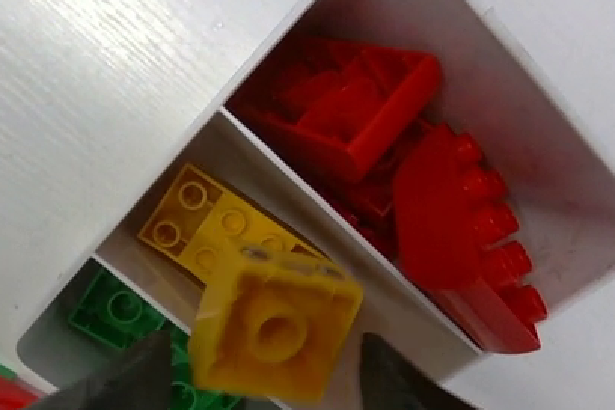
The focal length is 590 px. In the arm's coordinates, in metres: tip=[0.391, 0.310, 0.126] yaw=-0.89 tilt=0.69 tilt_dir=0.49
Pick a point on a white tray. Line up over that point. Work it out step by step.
White tray: pixel (552, 140)
Spot straight below the gripper: (264, 346)
Offset right in the picture ≈ 0.065 m
Offset up in the picture ≈ 0.050 m
Picture right, in the arm's axes = (cos(yaw), sin(yaw)) = (cos(-0.89), sin(-0.89)) = (0.629, -0.777)
Picture up, in the arm's axes = (-sin(yaw), cos(yaw)) = (0.777, 0.629)
Move = offset right × picture right + offset up × picture up = 0.065 × (0.629, -0.777) + 0.050 × (0.777, 0.629) = (0.080, -0.019) m
New position = tip + move = (0.391, 0.310) + (0.080, -0.019) = (0.471, 0.291) m
Distance to move = √(0.080² + (-0.019)²) = 0.082 m
Lined up before moving (within 0.02 m)? 0.082 ≥ 0.02, so no
